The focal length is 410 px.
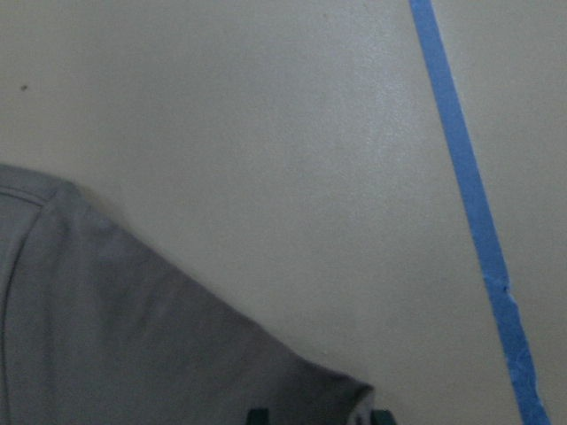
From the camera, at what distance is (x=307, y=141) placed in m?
0.198

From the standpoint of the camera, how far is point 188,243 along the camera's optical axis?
0.638 feet

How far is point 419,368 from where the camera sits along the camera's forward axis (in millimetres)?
168

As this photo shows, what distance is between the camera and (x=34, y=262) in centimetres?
19.9

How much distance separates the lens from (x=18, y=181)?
0.213 metres

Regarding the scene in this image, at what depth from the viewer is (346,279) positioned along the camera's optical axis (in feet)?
0.591

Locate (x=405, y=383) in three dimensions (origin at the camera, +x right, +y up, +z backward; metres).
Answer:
(0.049, -0.071, -0.167)

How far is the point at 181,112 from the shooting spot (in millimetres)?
212

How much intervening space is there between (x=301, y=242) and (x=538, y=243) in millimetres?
101

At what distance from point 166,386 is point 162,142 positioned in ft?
0.383

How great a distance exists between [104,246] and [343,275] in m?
0.114

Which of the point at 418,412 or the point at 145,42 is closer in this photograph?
the point at 418,412

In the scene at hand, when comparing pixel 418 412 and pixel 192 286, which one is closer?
pixel 418 412

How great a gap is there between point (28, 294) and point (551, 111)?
10.19 inches

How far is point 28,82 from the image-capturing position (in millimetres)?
230

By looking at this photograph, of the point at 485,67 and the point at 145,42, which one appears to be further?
the point at 145,42

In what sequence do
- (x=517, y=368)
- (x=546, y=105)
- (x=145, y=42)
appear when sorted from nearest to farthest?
(x=517, y=368) → (x=546, y=105) → (x=145, y=42)

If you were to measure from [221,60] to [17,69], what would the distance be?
121mm

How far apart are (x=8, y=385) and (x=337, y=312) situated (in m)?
0.155

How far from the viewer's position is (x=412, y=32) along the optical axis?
205 mm

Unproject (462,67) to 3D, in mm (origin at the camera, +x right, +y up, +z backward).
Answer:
(86, 69, -196)

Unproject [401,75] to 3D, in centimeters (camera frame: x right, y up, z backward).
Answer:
(5.7, 6.6, -20.0)

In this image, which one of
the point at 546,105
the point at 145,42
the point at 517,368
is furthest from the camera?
the point at 145,42
